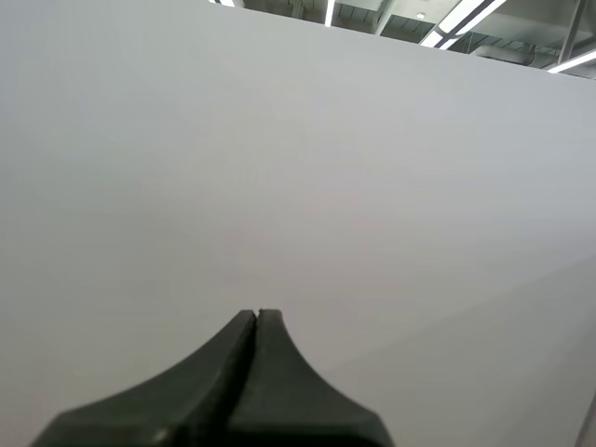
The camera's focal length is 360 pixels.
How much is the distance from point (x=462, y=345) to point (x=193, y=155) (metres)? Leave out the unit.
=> 0.416
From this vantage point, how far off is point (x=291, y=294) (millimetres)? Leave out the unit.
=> 459
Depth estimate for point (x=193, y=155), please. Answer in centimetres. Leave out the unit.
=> 42.9
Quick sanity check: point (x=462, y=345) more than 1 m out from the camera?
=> No.
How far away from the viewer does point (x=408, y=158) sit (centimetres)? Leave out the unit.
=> 42.2
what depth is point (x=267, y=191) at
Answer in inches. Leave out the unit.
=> 17.1
